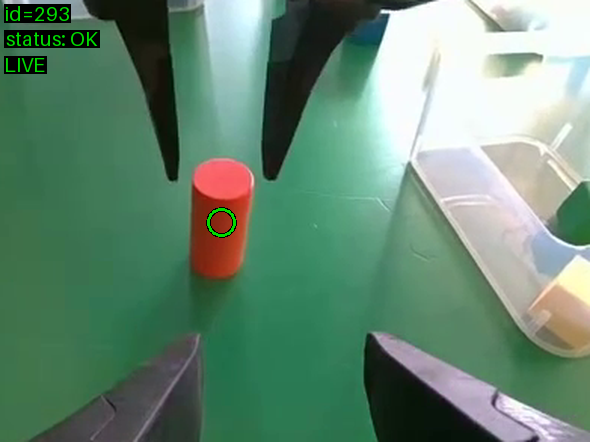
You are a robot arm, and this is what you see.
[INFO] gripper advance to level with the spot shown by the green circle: 12.9 cm
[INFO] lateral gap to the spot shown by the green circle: 2.2 cm to the left
